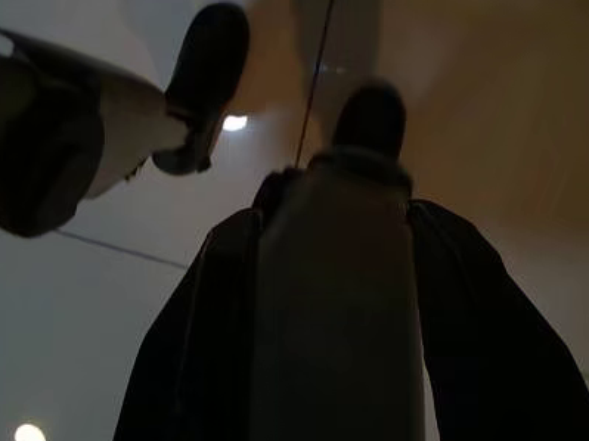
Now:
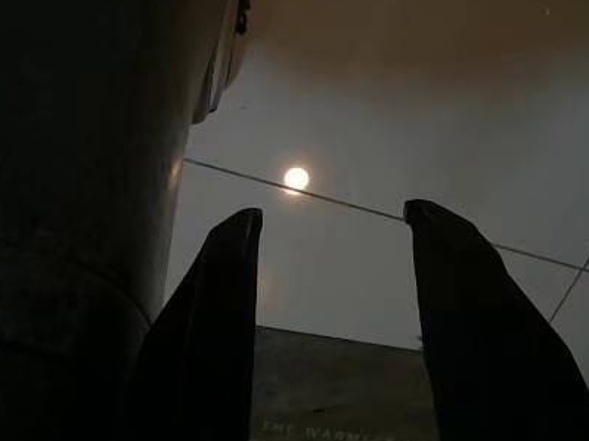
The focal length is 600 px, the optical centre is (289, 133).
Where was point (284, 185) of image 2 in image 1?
hidden
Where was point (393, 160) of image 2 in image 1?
hidden
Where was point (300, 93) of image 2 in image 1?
hidden
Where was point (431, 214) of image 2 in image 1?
on the gripper
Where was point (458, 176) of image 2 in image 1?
out of view
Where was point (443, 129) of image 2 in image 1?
out of view
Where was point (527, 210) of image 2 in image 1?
out of view
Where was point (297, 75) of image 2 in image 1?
hidden
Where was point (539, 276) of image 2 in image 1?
out of view
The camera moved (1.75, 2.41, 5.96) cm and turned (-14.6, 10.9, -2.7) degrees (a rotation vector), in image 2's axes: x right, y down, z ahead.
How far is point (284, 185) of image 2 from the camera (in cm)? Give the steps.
In image 1: hidden, so can't triangulate
Depth ~ 63.4 cm
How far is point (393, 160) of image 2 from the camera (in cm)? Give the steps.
In image 1: hidden, so can't triangulate
Depth ~ 62.5 cm
